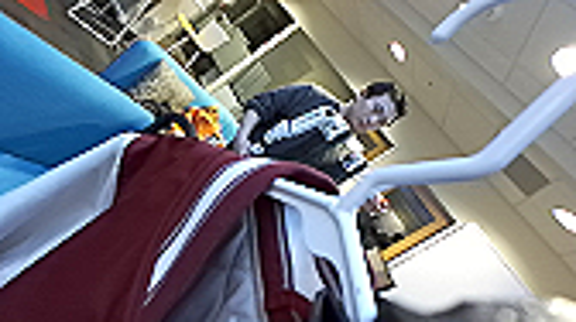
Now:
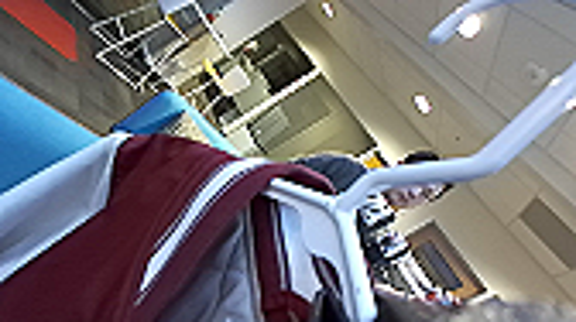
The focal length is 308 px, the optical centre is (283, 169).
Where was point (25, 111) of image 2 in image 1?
[21, 41]
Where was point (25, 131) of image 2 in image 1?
[24, 59]
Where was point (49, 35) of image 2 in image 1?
out of view
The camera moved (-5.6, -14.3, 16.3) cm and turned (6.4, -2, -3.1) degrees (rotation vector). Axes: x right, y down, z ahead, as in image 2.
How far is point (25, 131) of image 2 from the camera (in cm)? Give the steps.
Match in image 1: (24, 59)
Lens distortion: small
Without the rotation = (24, 59) rotated by (-6.4, 2, 3.1) degrees = (55, 86)
Shift in y = 86 - 131 = -45 px
Pixels from centre = 86 - 169 = -83 px
Depth = (focal length * move down - pixels from centre * move ahead) / shift = (308 * (-14.3) - (-83) * 16.3) / (-45) = (-4404.4 - (-1352.9)) / (-45) = -3051.5 / (-45) = 67.8 cm
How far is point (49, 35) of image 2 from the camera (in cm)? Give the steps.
Match in image 1: out of view, so can't triangulate
Depth by eye ≈ 233.7 cm
